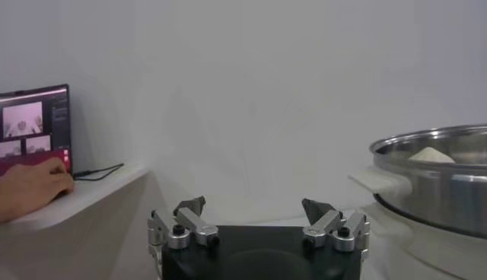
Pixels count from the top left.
Q1. How far does the surface at [121, 43] lie from the point of view of this shot? Reply in plain English.
A1. In camera coordinates, the surface at [121, 43] has a depth of 66.2 cm.

Q2. Which object has the greater depth, the bun located at [431, 154] or the surface at [119, 162]? Reply in plain English.
A2. Looking at the bun located at [431, 154] and the surface at [119, 162], the one further back is the surface at [119, 162].

Q3. Which of these is closer to the viewer: the surface at [284, 44] or the surface at [440, 147]? Reply in plain English.
A3. Of the surface at [284, 44] and the surface at [440, 147], the shallower in depth is the surface at [440, 147].

Q4. The surface at [119, 162] and the bun located at [431, 154]: distance? Reply in plain English.
A4. The distance of the surface at [119, 162] from the bun located at [431, 154] is about 71.8 cm.

Q5. How far would I have to move to get from the surface at [185, 179] to the surface at [121, 43] in a straight line? Reply in plain English.
A5. The straight-line distance between the surface at [185, 179] and the surface at [121, 43] is 40.2 cm.

Q6. is the surface at [276, 83] closer than 200 cm to the camera
A6. Yes.

Q7. What distance separates the surface at [185, 179] from the camera? Reply in plain English.
A7. In this image, the depth of the surface at [185, 179] is roughly 68.9 cm.

Q8. I'd like the distance from the camera to the surface at [118, 165]. Reply in plain English.
A8. The photo places the surface at [118, 165] at a depth of 68.8 cm.

